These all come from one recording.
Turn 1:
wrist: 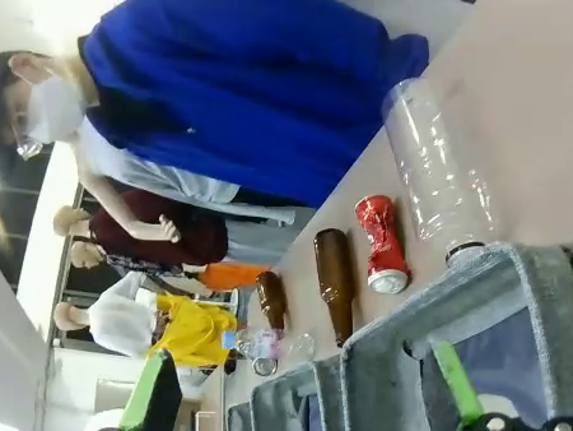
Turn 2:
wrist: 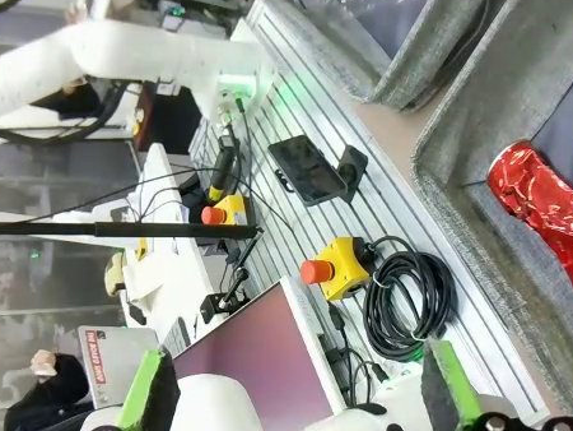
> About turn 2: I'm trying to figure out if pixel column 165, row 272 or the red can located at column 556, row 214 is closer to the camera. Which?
red can located at column 556, row 214
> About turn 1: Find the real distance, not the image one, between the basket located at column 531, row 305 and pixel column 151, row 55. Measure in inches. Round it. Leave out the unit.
27
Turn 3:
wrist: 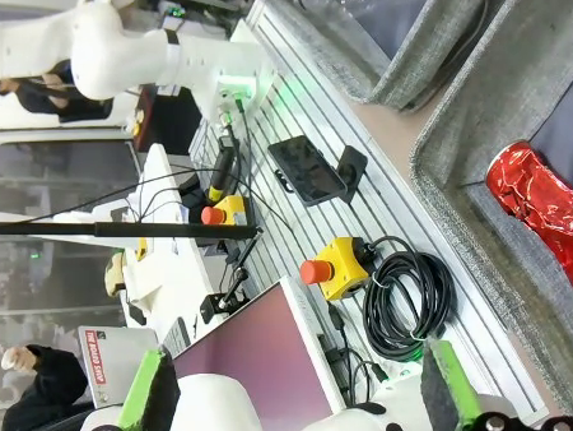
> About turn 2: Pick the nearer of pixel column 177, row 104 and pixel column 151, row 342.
pixel column 151, row 342
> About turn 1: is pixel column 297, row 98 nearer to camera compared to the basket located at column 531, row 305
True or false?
False
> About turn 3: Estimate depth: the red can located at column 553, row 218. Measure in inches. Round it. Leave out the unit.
12
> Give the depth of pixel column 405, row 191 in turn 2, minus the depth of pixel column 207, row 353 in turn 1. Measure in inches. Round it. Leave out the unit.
-84
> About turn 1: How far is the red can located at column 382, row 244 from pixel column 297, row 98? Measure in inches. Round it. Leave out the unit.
13
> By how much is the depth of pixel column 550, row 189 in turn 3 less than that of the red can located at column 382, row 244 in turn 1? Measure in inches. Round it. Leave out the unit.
10
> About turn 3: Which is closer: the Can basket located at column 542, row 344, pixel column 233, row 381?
Can basket located at column 542, row 344
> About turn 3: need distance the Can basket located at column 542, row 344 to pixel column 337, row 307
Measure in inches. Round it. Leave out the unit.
20
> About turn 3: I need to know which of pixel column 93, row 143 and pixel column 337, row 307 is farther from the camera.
pixel column 93, row 143
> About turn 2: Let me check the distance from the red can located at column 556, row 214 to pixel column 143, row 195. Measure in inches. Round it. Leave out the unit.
42
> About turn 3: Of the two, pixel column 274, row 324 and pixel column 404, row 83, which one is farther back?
pixel column 274, row 324
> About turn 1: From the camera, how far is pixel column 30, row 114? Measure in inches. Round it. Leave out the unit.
29
